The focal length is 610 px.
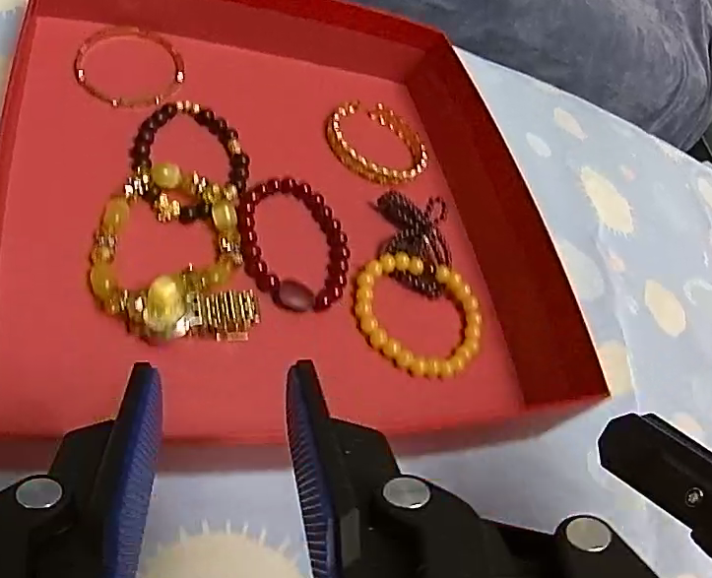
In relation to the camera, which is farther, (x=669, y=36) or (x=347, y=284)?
(x=669, y=36)

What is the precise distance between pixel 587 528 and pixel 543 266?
8.43 inches

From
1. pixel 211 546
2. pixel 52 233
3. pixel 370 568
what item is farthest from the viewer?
pixel 52 233

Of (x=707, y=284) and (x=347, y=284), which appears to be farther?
(x=707, y=284)

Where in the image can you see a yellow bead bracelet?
(419,315)

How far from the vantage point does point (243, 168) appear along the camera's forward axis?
271 mm

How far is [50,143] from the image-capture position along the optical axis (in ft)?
0.758

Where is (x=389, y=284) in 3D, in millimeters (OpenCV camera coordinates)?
(16, -2, 283)

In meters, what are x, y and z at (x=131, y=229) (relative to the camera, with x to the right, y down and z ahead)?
(-0.090, -0.023, 0.231)

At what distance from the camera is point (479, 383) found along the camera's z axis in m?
0.279

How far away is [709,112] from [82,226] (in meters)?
1.328

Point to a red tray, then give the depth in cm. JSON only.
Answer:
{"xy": [507, 172], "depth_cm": 30.5}

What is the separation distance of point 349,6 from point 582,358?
223mm

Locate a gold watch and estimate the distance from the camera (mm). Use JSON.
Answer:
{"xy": [192, 315], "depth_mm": 212}

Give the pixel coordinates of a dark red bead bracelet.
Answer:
[297, 246]

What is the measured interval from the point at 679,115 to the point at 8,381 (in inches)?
50.88

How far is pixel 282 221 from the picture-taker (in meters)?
0.274

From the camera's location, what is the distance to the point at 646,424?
0.170 meters

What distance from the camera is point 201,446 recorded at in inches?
6.26

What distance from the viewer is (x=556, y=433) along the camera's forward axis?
29.0 centimetres

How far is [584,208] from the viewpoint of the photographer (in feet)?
1.359
